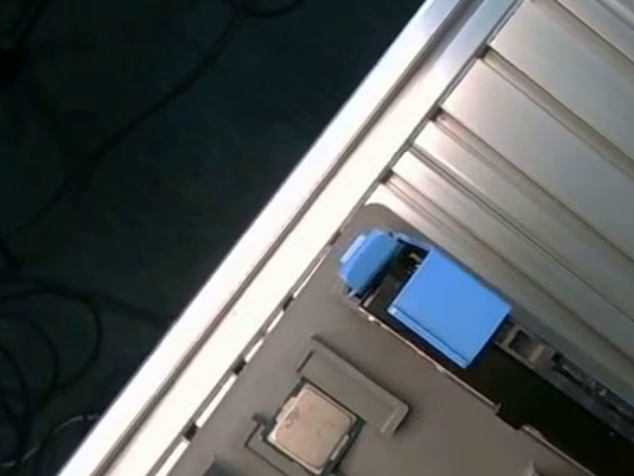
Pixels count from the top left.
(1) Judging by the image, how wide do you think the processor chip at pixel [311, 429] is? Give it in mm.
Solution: 34
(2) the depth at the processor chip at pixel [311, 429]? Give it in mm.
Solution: 314
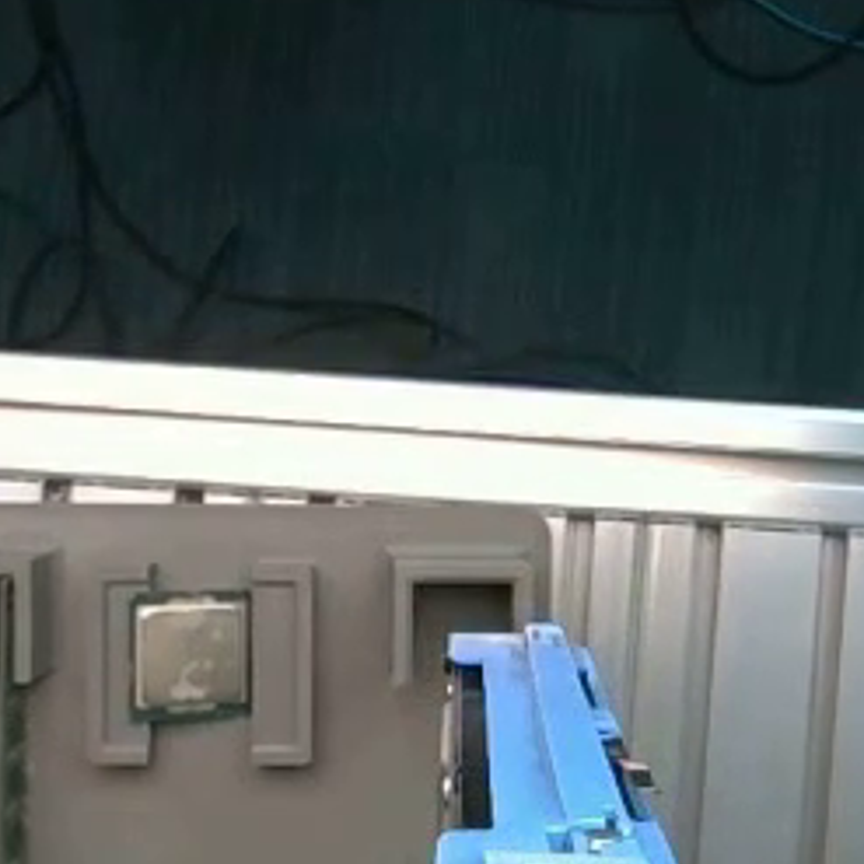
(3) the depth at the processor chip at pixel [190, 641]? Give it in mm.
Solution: 401
